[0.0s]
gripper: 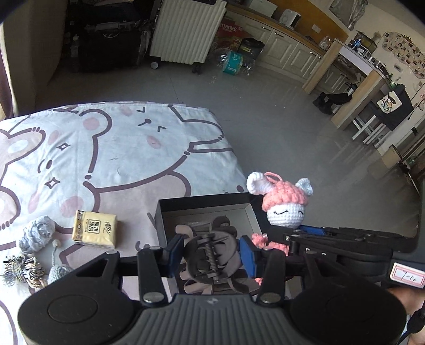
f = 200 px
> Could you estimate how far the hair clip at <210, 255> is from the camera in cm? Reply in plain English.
Close to 13.6 centimeters.
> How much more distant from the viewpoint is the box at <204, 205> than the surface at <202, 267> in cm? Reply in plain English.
The box at <204, 205> is farther by 22.3 centimeters.
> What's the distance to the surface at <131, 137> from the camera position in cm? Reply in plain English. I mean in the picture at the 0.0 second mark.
About 43.3 centimeters from the camera.
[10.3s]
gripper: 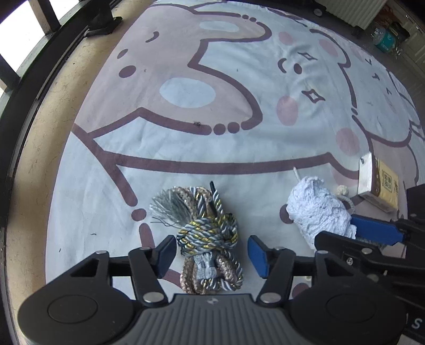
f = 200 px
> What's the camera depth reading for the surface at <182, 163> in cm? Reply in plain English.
Roughly 18.8 centimeters.
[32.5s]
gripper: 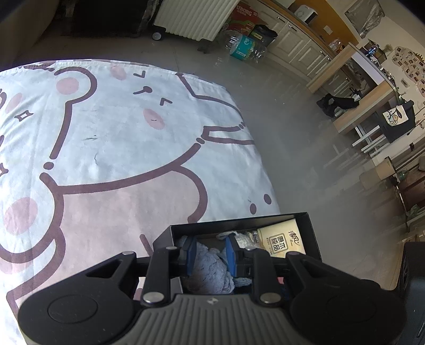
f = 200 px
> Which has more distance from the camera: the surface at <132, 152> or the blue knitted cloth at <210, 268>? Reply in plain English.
My answer is the surface at <132, 152>.
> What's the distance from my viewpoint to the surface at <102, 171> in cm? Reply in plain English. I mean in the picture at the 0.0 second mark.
The depth is 36.0 centimeters.
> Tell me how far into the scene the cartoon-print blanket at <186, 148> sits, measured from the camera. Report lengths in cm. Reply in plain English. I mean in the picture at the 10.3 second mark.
About 19.1 centimeters from the camera.
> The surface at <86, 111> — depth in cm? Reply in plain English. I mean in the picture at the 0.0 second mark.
Around 41.7 centimeters.
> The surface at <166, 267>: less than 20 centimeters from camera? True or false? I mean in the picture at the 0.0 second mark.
True.
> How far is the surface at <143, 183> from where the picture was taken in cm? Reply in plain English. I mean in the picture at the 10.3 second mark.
18.3 centimeters, roughly.
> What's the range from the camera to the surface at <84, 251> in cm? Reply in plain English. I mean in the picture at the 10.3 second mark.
It's about 16.6 centimeters away.
